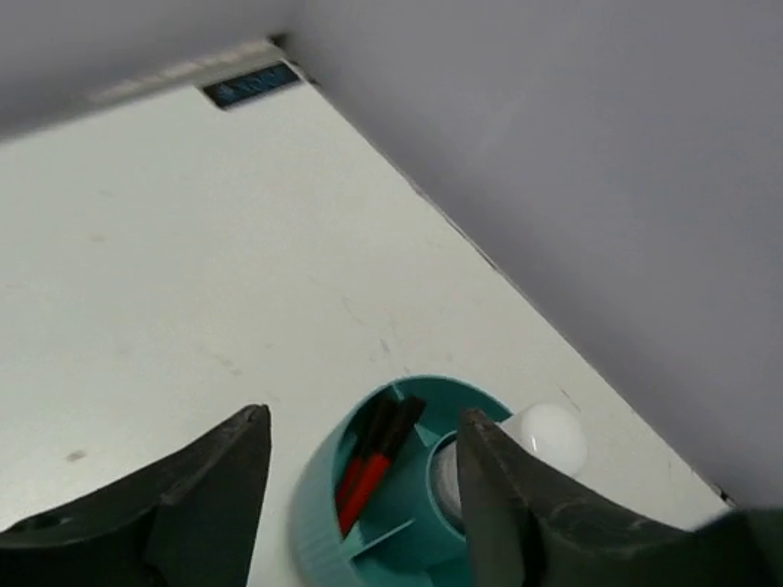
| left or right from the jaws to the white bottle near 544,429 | right |
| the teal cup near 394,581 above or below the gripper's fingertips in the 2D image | below |
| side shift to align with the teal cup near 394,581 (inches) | 0.5 to the right |
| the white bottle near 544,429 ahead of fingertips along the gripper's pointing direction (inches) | 1.7 |
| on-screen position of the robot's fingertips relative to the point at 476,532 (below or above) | above |
